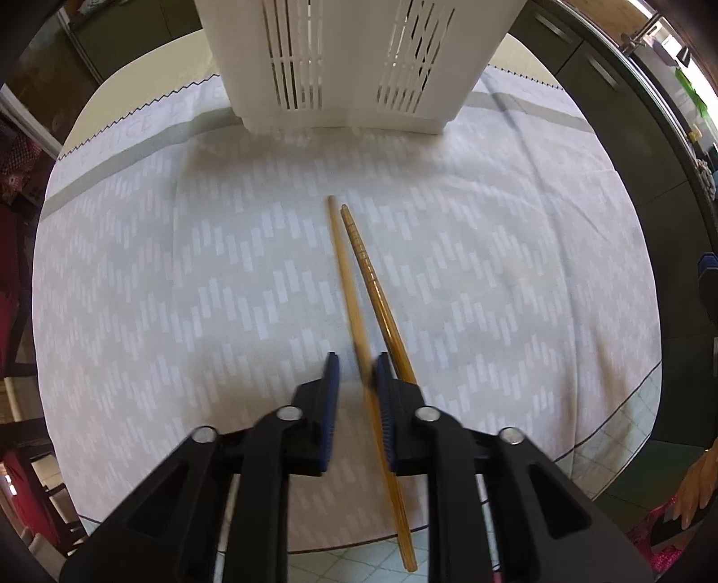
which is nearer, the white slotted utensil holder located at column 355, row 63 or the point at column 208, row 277 the white slotted utensil holder located at column 355, row 63
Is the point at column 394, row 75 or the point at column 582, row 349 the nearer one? the point at column 394, row 75
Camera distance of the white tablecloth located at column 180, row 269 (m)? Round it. about 0.13 meters
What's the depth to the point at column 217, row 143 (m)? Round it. about 0.14 meters
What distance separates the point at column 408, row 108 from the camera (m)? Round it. about 0.13 meters
